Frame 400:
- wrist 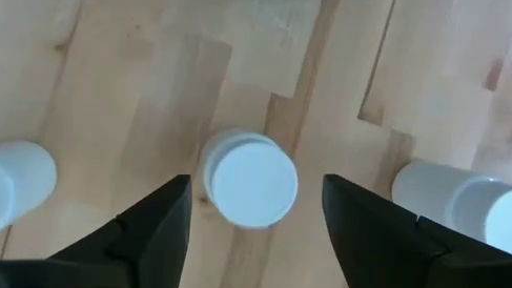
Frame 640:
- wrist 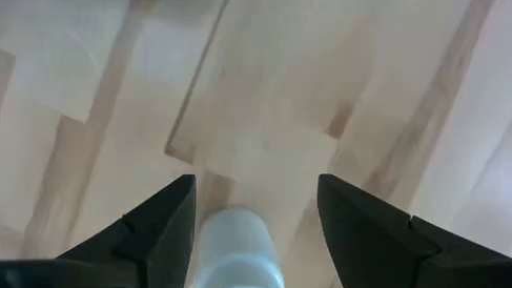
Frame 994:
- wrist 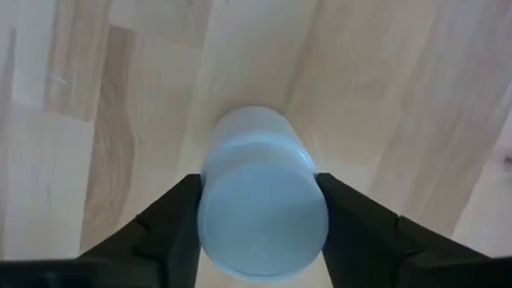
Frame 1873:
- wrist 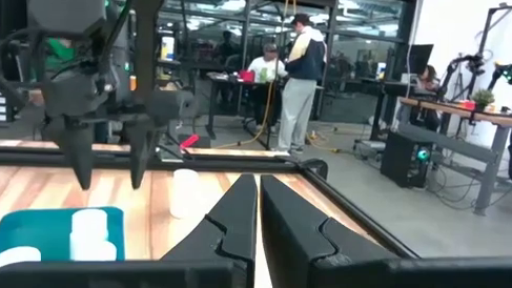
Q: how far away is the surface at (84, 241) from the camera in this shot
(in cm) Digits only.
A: 32.0
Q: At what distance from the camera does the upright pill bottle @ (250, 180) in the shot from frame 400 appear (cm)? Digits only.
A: 13.5
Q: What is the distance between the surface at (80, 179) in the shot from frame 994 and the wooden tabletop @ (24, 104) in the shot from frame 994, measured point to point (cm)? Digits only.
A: 4.6
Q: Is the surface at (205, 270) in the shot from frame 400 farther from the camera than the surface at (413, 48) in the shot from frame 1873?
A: nope
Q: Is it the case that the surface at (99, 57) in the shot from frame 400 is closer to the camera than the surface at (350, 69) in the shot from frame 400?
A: yep
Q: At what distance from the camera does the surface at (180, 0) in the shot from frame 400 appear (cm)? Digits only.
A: 19.1
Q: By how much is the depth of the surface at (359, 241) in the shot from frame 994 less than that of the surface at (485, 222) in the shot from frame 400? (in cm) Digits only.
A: 8.3
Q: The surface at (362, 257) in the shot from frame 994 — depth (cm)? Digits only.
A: 7.7
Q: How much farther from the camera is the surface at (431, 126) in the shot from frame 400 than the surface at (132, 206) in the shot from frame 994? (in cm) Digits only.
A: 5.7
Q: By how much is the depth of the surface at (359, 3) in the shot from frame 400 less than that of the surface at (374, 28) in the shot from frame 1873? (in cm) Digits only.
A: 466.1
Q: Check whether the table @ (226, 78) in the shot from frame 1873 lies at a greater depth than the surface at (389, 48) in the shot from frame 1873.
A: nope
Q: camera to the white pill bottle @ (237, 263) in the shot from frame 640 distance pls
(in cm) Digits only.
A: 14.4
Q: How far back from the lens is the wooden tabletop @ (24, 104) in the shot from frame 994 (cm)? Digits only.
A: 15.9
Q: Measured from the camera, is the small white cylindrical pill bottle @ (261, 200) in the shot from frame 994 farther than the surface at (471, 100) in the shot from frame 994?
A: nope
